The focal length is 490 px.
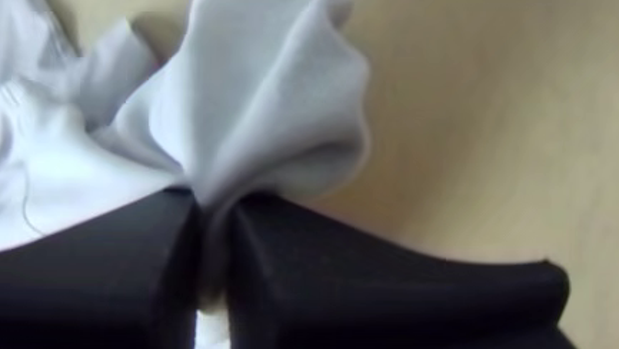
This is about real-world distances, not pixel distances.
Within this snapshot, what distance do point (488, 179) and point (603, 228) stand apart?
0.067 metres

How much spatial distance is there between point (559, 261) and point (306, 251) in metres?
0.191

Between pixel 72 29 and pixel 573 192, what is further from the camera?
pixel 72 29

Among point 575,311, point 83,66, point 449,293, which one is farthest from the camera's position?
point 83,66

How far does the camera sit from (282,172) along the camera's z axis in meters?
0.101

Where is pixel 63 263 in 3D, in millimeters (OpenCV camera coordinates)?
(-27, 11, 50)

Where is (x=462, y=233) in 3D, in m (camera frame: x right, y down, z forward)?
(0.071, 0.030, 0.221)

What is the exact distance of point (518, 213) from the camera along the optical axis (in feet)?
0.711

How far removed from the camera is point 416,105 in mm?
228

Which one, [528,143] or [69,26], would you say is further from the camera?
[69,26]

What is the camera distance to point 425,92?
22.7cm

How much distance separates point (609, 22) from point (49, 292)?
0.857 ft

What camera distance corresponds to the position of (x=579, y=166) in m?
0.212

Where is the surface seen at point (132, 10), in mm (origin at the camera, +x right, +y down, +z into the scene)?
(-101, -93, 258)

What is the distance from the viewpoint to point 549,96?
0.709 feet

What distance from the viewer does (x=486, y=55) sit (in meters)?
0.223

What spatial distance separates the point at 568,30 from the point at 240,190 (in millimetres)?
199

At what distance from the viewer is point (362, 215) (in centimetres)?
23.0

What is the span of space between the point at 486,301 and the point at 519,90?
19.9 cm

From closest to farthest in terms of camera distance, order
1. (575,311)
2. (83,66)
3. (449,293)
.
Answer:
(449,293) → (575,311) → (83,66)

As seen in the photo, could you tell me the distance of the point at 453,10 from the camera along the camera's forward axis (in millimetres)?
227

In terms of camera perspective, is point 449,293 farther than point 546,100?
No

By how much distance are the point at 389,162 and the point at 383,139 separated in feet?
0.036
